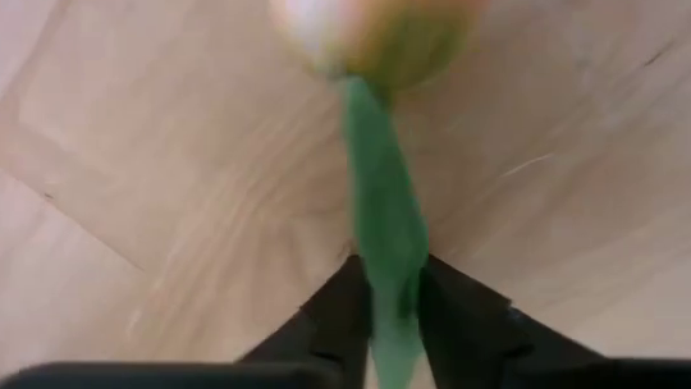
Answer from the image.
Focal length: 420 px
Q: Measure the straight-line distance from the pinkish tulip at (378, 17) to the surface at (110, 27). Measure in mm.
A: It comes to 57 millimeters.
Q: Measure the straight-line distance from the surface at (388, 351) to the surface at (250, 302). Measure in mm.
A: It comes to 40 millimeters.
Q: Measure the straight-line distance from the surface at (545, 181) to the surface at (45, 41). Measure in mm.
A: It comes to 113 millimeters.
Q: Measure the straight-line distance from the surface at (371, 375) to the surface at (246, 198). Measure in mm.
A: It comes to 62 millimeters.
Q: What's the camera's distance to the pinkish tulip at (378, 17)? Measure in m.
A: 0.075 meters.
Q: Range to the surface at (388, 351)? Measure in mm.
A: Maybe 110 millimeters.
